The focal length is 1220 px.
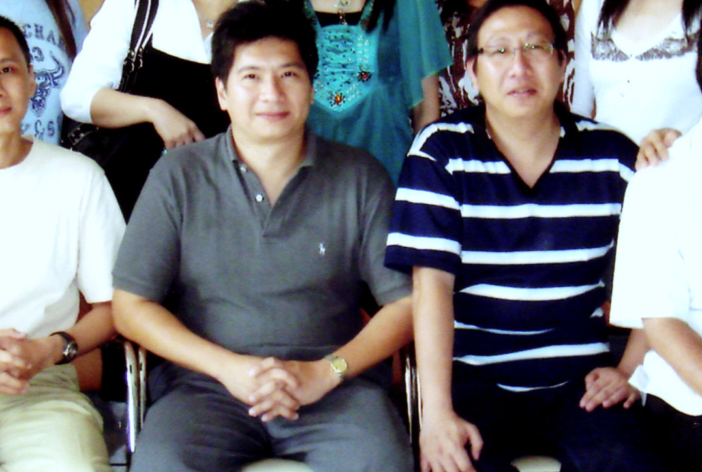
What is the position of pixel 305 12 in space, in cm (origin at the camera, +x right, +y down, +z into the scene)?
(-11, -52, 290)

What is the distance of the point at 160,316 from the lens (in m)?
2.43

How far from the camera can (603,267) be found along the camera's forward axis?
2.52m

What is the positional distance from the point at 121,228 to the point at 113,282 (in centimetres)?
16

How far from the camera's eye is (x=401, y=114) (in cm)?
296

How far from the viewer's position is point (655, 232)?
2289 millimetres

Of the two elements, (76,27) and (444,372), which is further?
(76,27)

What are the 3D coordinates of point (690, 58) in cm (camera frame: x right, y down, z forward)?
(77, -40, 277)

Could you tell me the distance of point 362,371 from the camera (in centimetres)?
248

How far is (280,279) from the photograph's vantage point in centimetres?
249

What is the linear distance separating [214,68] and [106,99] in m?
0.37

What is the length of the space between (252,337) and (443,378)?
40 centimetres

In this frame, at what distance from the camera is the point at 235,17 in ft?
8.29

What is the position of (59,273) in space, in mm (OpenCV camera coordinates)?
(-598, 79, 2540)

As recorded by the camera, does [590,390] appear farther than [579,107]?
No

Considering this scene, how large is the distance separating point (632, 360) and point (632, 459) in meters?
0.29

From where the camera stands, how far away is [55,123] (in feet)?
9.64

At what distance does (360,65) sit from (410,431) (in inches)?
36.4

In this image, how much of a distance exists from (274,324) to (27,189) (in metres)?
0.58

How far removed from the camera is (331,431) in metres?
2.35

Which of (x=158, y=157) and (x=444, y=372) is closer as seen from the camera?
(x=444, y=372)
